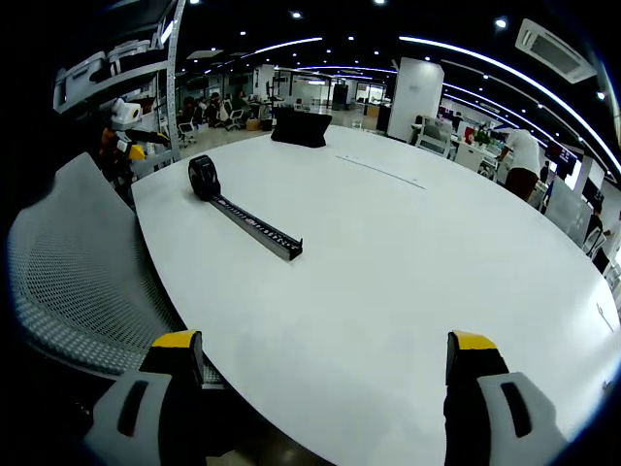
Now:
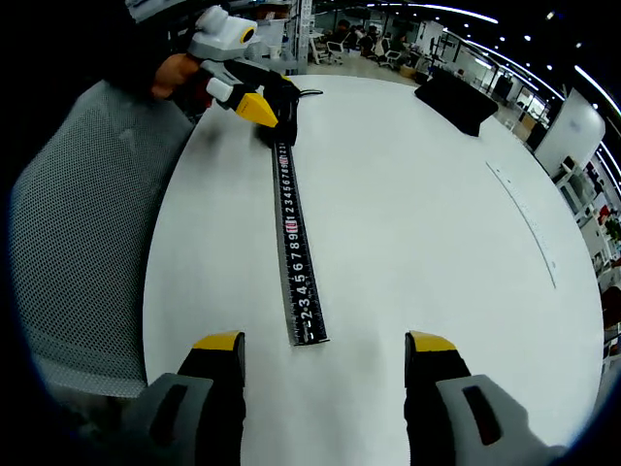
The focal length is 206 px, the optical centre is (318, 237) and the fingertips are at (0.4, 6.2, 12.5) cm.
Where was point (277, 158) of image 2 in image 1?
[219, 204]
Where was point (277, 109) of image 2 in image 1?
[204, 174]
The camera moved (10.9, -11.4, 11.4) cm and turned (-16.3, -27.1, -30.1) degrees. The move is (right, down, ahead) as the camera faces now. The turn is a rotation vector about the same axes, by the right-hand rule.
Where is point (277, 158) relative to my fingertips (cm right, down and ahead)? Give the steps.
Match in image 1: (219, 204)
Lens distortion: too large to triangulate
Depth ≈ 23.3 cm
Right of the camera ≈ -4.9 cm
Down from the camera ≈ -9.6 cm
Offset = (right, down, depth) - fingertips = (-4.9, -9.6, 23.3) - (0.4, 6.2, 12.5) = (-5.3, -15.8, 10.8) cm
Would closing now pinch that exact spot? no
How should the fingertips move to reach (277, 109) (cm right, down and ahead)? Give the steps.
Match in image 1: (204, 174)
Lens distortion: too large to triangulate
Depth ≈ 22.2 cm
Right of the camera ≈ -5.3 cm
Down from the camera ≈ -16.4 cm
Offset = (right, down, depth) - fingertips = (-5.3, -16.4, 22.2) - (0.4, 6.2, 12.5) = (-5.7, -22.6, 9.7) cm
Would closing now pinch that exact spot? no
